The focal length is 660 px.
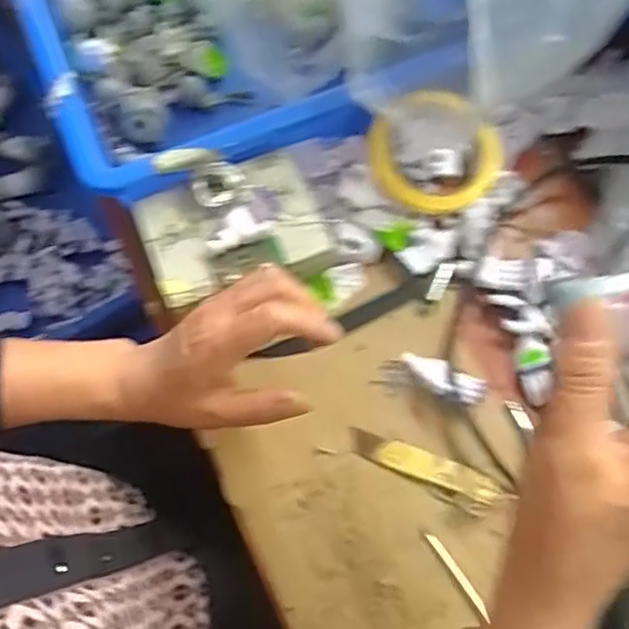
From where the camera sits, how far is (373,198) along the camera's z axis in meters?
0.509

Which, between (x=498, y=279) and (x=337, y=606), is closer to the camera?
(x=337, y=606)

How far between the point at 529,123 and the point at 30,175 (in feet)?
2.172

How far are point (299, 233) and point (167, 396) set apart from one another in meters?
0.156

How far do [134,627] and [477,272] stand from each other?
13.03 inches

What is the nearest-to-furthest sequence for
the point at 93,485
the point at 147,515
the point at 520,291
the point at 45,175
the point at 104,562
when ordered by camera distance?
the point at 104,562 → the point at 93,485 → the point at 147,515 → the point at 520,291 → the point at 45,175

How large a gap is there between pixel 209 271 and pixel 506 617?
29.5 centimetres

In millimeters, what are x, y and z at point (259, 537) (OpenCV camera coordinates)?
(-37, 148, 435)

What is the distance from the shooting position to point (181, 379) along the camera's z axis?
1.244ft

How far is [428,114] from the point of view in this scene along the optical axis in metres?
0.515

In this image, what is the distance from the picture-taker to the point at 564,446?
9.02 inches

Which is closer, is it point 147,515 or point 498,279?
point 147,515

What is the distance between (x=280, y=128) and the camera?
1.573 feet

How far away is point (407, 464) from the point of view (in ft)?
1.472

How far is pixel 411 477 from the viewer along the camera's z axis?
446 millimetres

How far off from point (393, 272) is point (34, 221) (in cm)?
57.2

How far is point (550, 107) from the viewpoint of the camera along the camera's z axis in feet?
1.759

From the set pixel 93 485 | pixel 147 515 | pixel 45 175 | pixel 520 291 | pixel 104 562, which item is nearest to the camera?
pixel 104 562

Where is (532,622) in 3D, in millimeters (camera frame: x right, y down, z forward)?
(79, 111, 237)

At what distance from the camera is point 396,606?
1.376ft

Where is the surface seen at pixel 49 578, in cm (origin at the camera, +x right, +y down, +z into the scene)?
(-11.4, 11.4, 28.2)

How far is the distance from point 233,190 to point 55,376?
17.3 cm

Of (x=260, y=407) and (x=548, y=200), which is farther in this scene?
(x=548, y=200)
